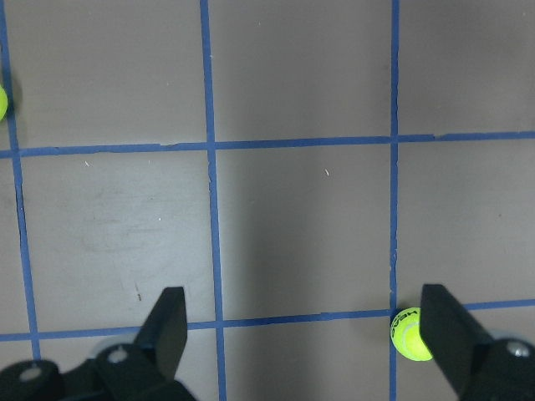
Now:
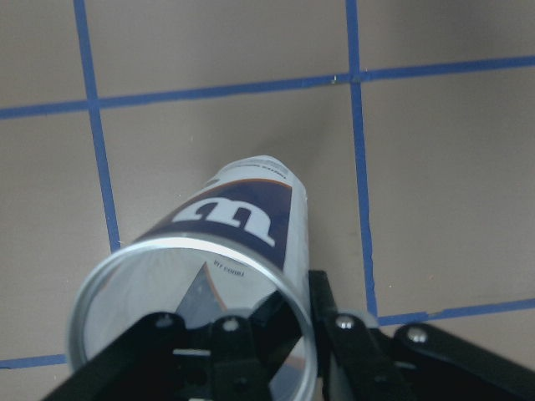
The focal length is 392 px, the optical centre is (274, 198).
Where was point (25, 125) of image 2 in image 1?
out of view
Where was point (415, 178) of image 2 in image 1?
[436, 27]
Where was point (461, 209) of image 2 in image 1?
[467, 55]
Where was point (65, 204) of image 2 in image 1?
[173, 21]
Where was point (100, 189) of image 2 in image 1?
[201, 12]
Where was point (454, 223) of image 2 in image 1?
[462, 66]
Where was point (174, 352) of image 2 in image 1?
on the gripper
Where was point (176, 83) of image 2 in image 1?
out of view
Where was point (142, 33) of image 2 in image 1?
out of view
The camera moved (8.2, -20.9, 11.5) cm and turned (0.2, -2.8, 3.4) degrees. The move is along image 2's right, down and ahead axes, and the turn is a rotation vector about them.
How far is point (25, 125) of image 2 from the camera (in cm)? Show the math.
Same point in image 1: out of view, so can't triangulate
Depth ~ 35.1 cm
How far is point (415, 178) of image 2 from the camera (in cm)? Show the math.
Same point in image 1: (436, 27)
Lens distortion: small
With the camera's turn undone = (436, 27) rotated by (-0.2, 2.8, -3.4) degrees = (448, 15)
Disparity in y = 15 - 178 = -163 px
Pixels from centre = 15 - 198 = -183 px
Depth = (focal length * move down - pixels from centre * move ahead) / disparity = (392 * (-20.9) - (-183) * 11.5) / (-163) = (-8192.8 - (-2104.5)) / (-163) = -6088.3 / (-163) = 37.4 cm
